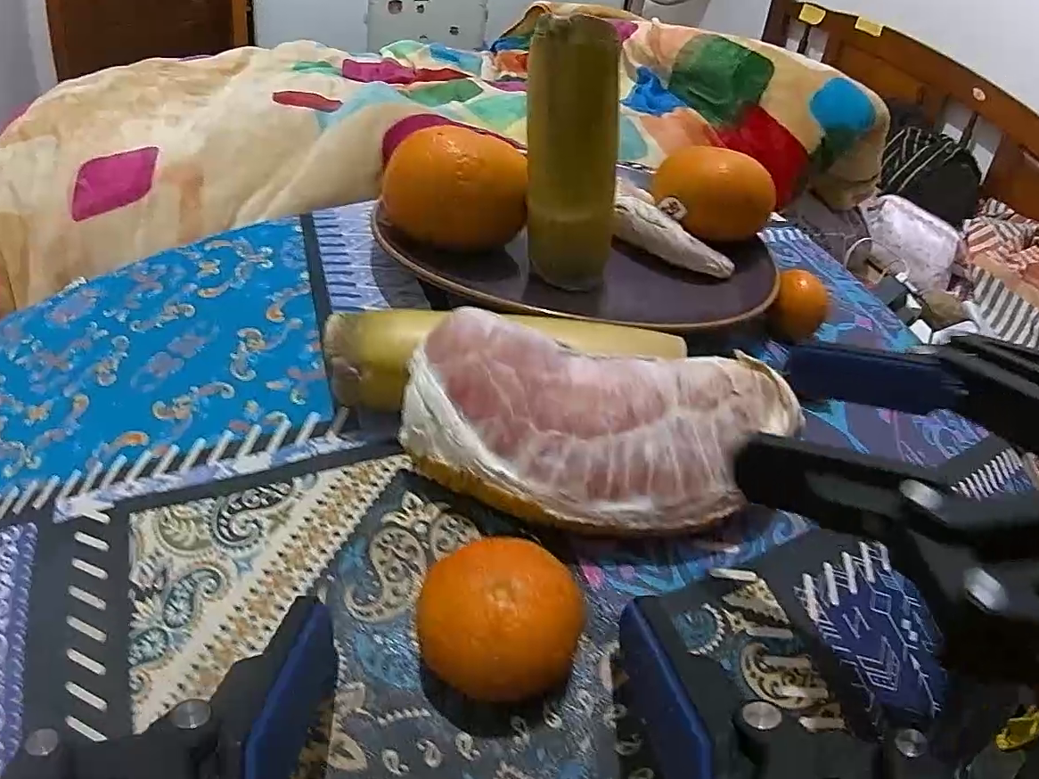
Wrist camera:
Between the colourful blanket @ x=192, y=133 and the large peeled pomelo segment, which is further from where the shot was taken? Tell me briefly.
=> The colourful blanket is the more distant one.
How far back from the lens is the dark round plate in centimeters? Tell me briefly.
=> The dark round plate sits about 21.9 centimetres away.
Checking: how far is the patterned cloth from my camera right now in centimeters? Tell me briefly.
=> Its depth is about 18.2 centimetres.
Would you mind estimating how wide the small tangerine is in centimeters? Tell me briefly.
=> 3.5 centimetres or so.
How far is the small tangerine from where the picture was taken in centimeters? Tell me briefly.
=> Roughly 10.5 centimetres from the viewpoint.
